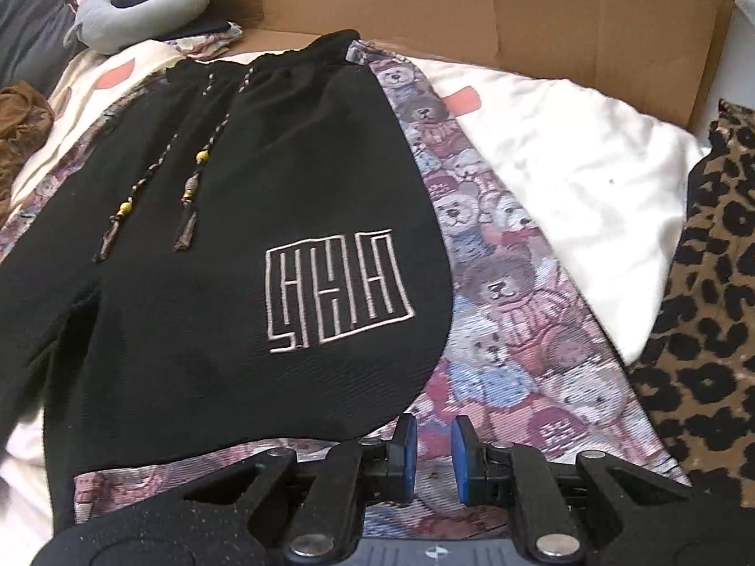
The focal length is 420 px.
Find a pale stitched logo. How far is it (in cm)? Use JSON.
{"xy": [336, 292], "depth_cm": 23.4}
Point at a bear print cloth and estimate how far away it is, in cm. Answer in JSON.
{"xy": [499, 309], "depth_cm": 23.0}
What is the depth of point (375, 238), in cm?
25.6
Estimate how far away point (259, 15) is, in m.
0.591
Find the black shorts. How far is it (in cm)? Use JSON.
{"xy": [246, 224], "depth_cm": 26.4}
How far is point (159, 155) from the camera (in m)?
0.324
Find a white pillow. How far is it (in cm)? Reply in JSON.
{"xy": [584, 167], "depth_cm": 29.9}
